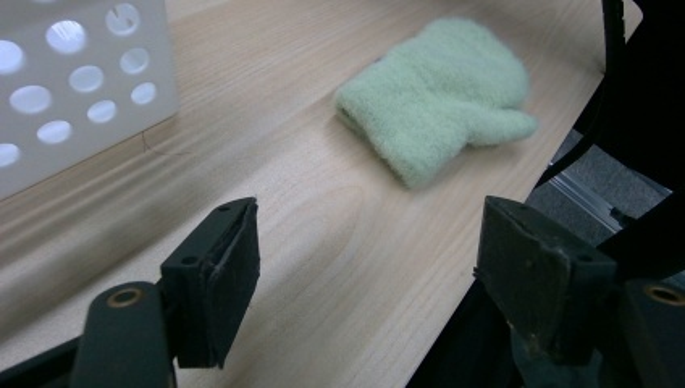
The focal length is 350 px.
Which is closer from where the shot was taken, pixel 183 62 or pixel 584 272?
pixel 584 272

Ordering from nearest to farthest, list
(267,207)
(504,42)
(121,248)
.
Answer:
(121,248) → (267,207) → (504,42)

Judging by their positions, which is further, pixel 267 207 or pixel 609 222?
pixel 609 222

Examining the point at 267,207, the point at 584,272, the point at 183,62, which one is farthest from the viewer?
the point at 183,62

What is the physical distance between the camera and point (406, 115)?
0.518ft

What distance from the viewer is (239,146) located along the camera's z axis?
15.3 cm

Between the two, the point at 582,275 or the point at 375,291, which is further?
the point at 375,291

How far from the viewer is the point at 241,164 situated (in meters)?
0.148

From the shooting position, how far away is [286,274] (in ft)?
0.432

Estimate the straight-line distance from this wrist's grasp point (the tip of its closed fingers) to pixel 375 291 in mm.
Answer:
39

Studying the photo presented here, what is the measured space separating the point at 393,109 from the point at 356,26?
0.087 meters

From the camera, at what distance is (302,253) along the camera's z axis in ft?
0.450

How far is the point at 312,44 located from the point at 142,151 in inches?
4.26

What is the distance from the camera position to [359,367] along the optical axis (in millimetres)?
123

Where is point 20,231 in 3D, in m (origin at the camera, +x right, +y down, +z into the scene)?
(-0.106, 0.012, 0.114)

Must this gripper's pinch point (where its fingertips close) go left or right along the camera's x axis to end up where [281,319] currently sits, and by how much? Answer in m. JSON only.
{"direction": "left", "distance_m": 0.031}

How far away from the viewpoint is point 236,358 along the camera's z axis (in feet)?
0.375

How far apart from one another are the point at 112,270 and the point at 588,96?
0.984 feet

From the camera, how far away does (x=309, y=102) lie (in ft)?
0.574

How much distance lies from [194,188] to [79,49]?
58 millimetres

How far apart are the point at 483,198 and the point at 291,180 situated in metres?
0.096

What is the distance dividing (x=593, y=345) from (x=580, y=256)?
0.018 metres

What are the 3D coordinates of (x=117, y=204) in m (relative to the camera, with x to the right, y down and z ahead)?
(-0.082, 0.004, 0.127)

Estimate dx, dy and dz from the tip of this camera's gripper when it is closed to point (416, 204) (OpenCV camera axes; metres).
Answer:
(0.024, -0.003, 0.049)

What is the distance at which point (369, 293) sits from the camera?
0.448 feet

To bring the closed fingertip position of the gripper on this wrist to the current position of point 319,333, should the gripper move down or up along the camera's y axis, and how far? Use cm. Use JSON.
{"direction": "down", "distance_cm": 4.2}

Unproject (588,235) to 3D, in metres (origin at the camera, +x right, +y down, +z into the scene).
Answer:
(0.801, 0.133, 1.133)
